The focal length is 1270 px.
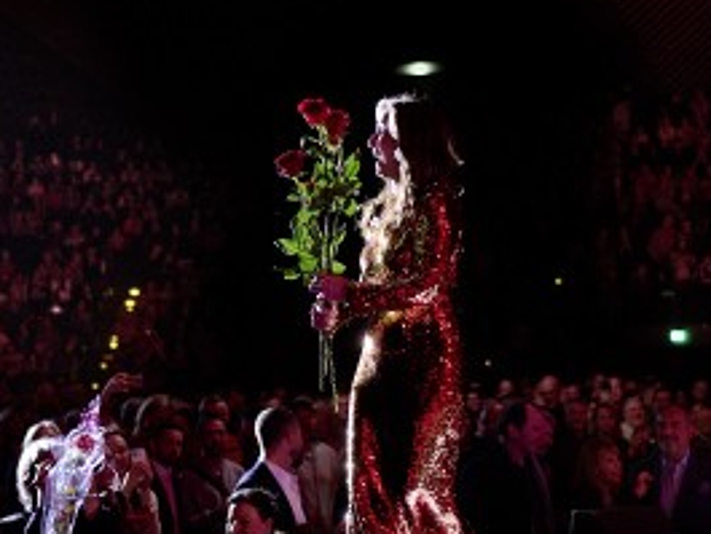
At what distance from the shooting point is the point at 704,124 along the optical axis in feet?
51.2

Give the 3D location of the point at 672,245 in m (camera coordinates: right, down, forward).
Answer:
(3.57, -0.24, 14.38)

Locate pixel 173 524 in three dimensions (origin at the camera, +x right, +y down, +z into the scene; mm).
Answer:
(-857, 1209, 6005)

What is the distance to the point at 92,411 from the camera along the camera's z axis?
14.6 feet

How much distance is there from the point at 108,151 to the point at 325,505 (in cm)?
1226

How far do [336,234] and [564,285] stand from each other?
10.2 meters

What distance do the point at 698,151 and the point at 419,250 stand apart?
38.3 ft

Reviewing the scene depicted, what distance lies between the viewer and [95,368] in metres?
14.0

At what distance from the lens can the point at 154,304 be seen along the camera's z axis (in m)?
14.6

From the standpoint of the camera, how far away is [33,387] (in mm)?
12596

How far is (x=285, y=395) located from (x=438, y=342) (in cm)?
664

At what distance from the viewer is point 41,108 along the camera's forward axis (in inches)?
743

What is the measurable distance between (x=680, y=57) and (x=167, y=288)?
6.97 meters

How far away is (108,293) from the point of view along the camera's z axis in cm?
1484

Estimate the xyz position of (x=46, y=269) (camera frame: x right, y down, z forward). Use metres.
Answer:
(-3.66, 0.03, 15.11)

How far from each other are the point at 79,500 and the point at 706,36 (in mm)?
13167

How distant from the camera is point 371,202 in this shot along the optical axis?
4.61m

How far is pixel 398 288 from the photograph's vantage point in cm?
430
